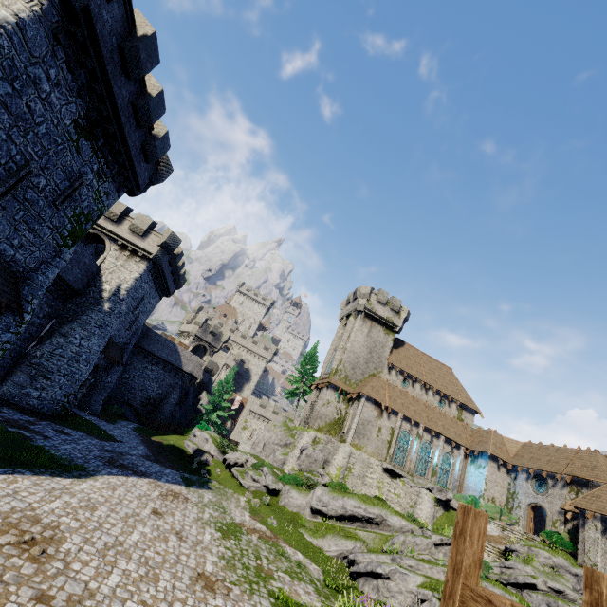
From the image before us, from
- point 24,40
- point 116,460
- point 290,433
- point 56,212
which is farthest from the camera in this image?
point 290,433

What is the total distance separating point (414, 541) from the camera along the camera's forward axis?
1745cm

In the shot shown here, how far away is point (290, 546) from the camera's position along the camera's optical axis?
55.8 feet

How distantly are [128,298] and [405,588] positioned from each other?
27.7 meters

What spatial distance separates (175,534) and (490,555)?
25.1m

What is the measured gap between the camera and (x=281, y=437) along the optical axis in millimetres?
37594

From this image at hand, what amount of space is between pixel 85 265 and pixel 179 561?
2174 cm

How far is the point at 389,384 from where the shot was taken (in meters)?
37.6

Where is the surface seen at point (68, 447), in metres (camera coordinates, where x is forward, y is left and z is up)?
(16.94, 13.10, -8.02)

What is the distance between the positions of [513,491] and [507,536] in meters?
7.46

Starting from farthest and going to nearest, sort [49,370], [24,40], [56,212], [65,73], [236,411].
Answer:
[236,411] → [49,370] → [56,212] → [65,73] → [24,40]

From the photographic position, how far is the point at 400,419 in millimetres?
34656

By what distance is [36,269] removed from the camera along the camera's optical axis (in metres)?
14.8

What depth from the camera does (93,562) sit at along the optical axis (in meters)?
8.02

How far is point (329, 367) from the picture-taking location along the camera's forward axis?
41.0m

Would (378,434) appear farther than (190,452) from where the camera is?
Yes

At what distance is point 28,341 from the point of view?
74.6 feet

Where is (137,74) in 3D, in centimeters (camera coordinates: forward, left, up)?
(1303, 715, 983)

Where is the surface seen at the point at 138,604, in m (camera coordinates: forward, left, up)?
(7.35, 3.99, -7.29)

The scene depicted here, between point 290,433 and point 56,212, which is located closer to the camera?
point 56,212

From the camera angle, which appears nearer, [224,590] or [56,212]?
[224,590]

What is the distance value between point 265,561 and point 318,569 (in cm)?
395

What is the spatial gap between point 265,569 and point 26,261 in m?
17.2
